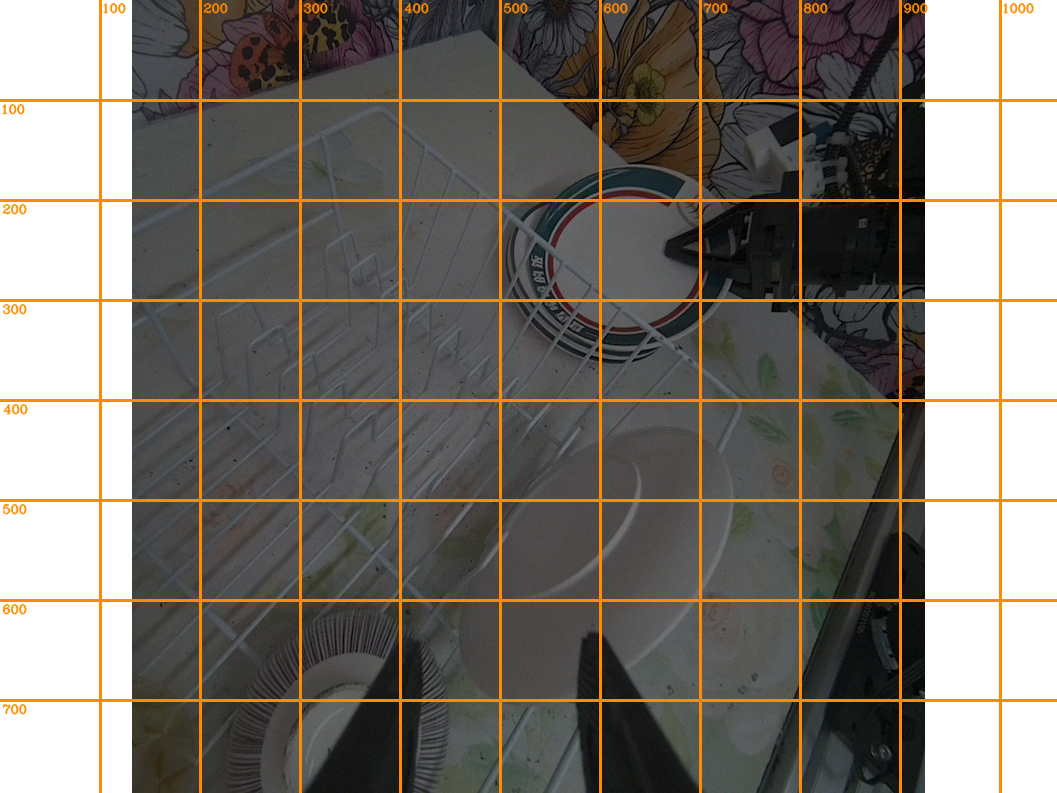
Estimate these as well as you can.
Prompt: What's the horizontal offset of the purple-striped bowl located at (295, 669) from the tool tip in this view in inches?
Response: 3.8 in to the left.

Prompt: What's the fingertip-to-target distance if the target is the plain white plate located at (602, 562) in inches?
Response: Around 5.5 in.

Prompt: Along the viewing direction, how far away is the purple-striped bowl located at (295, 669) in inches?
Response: Around 8.8 in.

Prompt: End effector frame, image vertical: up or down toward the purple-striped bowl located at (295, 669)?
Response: Down.

